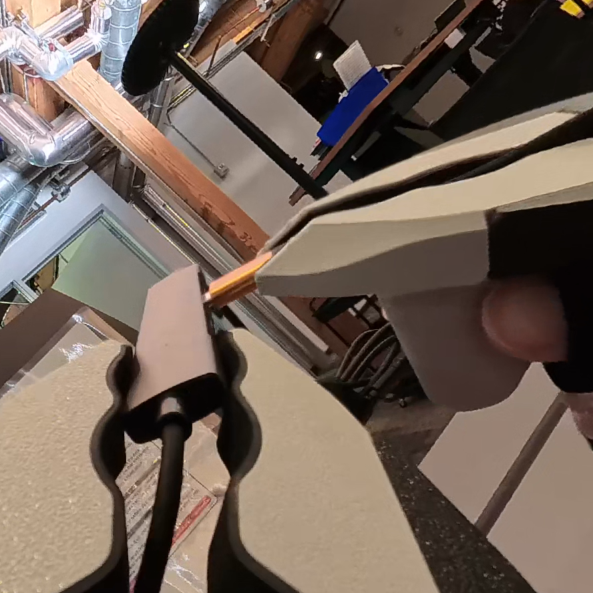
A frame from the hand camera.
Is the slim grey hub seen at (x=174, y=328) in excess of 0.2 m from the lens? nope
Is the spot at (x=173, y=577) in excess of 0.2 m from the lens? yep
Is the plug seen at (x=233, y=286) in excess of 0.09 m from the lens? yep
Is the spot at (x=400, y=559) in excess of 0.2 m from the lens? nope
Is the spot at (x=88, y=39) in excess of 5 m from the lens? nope
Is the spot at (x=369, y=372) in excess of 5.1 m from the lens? nope
